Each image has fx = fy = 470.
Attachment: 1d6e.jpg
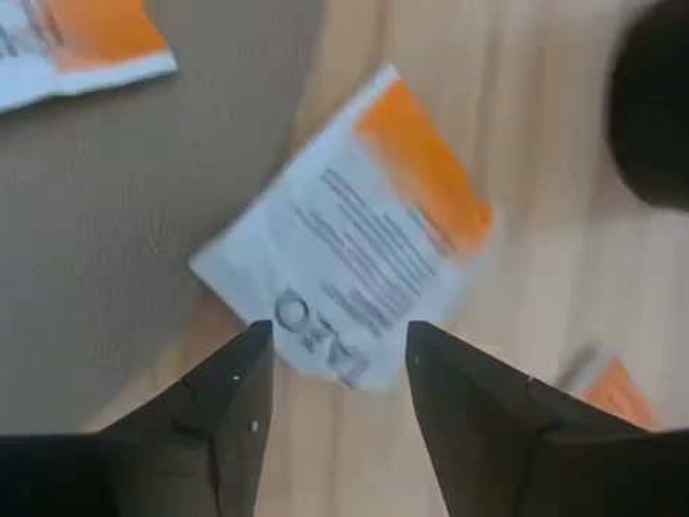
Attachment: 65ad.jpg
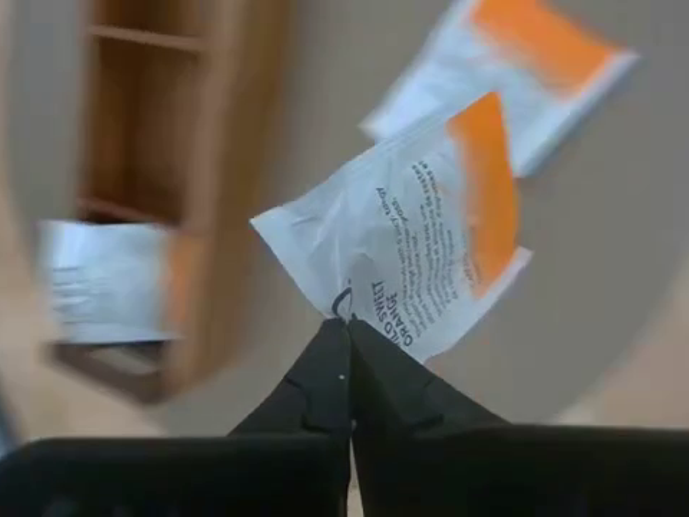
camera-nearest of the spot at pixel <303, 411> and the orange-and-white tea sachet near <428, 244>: the spot at pixel <303, 411>
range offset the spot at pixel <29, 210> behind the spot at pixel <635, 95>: 4.1 inches
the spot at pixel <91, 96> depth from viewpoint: 8.0 inches
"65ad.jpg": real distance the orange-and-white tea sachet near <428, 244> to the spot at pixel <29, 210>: 11.5 inches
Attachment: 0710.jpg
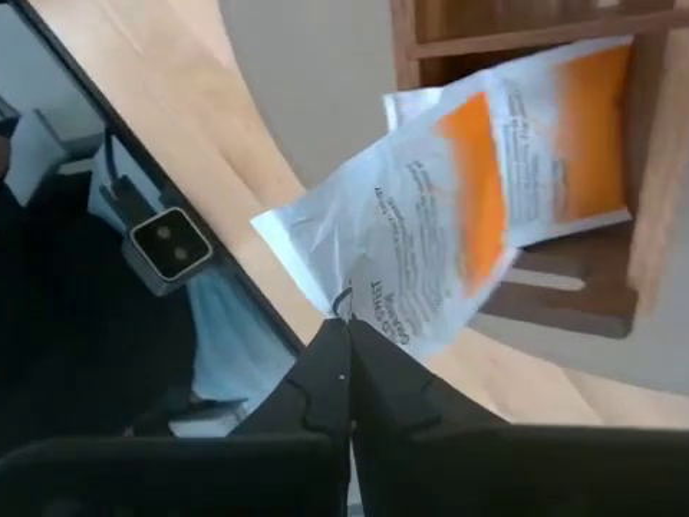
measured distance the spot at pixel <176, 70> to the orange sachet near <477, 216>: 8.5 inches
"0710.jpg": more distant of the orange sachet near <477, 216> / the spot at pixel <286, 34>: the spot at pixel <286, 34>
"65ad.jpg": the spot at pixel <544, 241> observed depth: 8.1 inches
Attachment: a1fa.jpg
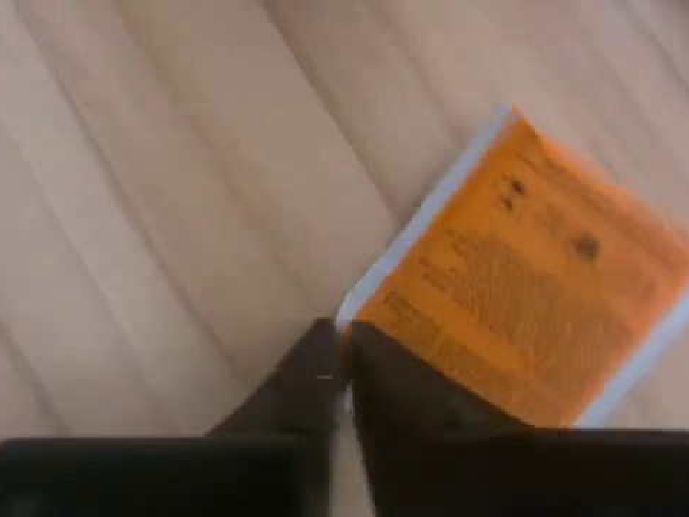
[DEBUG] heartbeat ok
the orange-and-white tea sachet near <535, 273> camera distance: 4.4 inches
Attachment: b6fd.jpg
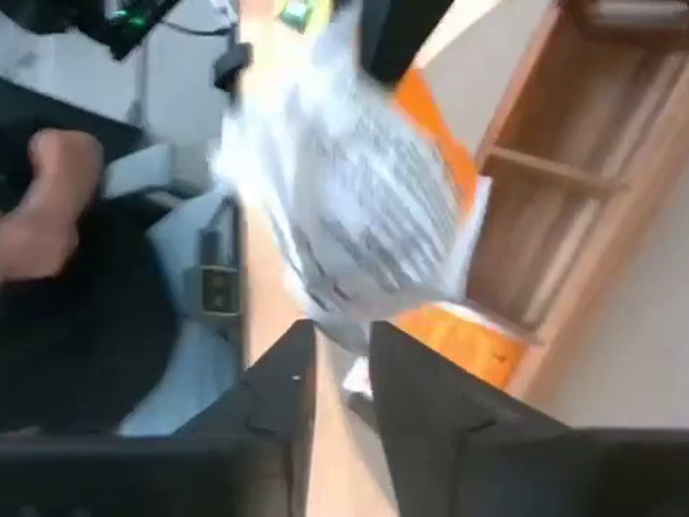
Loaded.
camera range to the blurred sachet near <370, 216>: 4.4 inches
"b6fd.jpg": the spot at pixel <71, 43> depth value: 129.7 inches
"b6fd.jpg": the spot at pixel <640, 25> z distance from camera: 9.3 inches
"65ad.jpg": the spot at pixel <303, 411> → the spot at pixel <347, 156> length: 6.8 inches
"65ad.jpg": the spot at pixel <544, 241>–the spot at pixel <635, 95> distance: 2.5 inches
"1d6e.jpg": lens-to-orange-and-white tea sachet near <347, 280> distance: 5.4 inches
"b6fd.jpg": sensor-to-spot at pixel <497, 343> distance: 9.3 inches
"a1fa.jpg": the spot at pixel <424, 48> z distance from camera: 4.6 inches
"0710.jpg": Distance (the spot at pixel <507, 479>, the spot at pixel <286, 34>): 8.8 inches
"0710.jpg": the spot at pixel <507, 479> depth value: 1.6 inches
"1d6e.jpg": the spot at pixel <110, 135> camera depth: 4.1 inches
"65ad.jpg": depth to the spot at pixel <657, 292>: 7.7 inches
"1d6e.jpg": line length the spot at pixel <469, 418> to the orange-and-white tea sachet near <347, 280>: 2.5 inches
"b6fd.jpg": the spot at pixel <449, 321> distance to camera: 9.6 inches
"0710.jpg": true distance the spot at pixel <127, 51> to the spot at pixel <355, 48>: 6.6 inches
